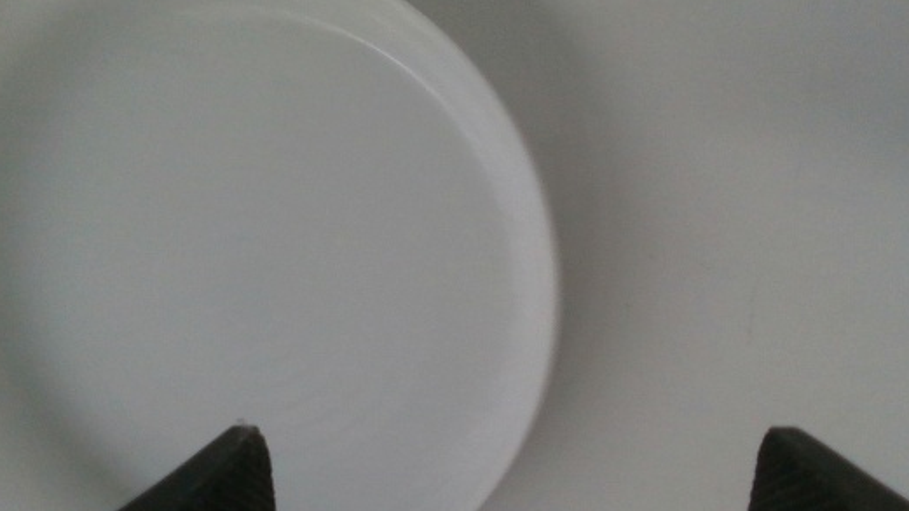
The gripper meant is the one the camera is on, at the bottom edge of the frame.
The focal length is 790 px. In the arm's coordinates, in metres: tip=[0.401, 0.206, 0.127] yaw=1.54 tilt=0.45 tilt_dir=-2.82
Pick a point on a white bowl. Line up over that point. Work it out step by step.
White bowl: at (259, 285)
Where the gripper would land: (553, 417)
Offset right in the picture ≈ -0.087 m
Offset up in the picture ≈ 0.038 m
Picture right, in the arm's axes = (cos(yaw), sin(yaw)) = (cos(1.54), sin(1.54)) = (0.031, 1.000)
Picture up, in the arm's axes = (-sin(yaw), cos(yaw)) = (-1.000, 0.031)
Move = offset right · picture right + offset up · picture up = -0.087 · (0.031, 1.000) + 0.038 · (-1.000, 0.031) = (-0.041, -0.086) m
Target = tip + move = (0.401, 0.206) + (-0.041, -0.086) = (0.360, 0.120) m
Distance to move = √((-0.041)² + (-0.086)²) = 0.095 m
Lined up before the move (within 0.02 m)? 0.095 ≥ 0.02, so no
